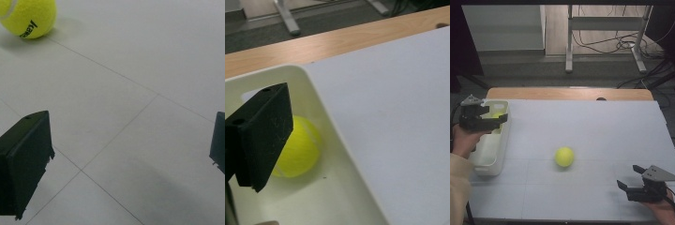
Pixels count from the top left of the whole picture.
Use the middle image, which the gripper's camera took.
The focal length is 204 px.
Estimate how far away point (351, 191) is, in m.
0.187
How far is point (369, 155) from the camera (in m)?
0.261
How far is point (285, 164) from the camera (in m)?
0.207
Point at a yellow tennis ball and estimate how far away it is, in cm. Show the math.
Position in the image: (297, 148)
Endpoints: (290, 177), (311, 123)
Size in pixels = √((311 − 290)² + (177 − 123)²) = 58 px
Physical size ≈ 6.3 cm
Distance = focal length × physical size ÷ size in pixels = 204 × 6.3 ÷ 58 = 22.2 cm
